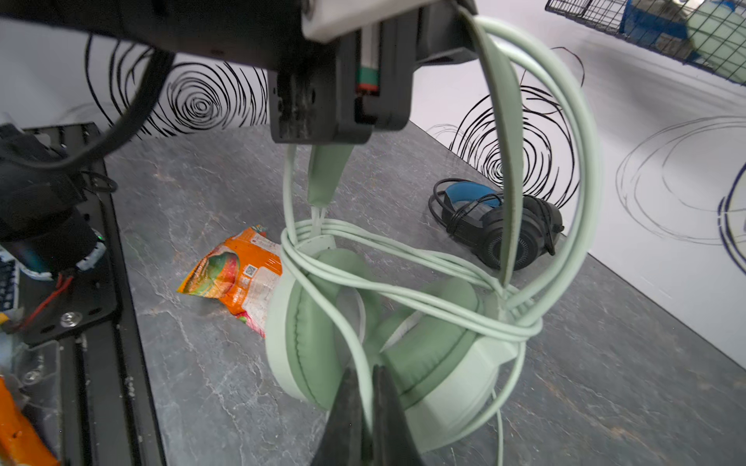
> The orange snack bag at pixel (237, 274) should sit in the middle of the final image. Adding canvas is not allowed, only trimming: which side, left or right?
right
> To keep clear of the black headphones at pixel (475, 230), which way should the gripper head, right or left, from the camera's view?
left
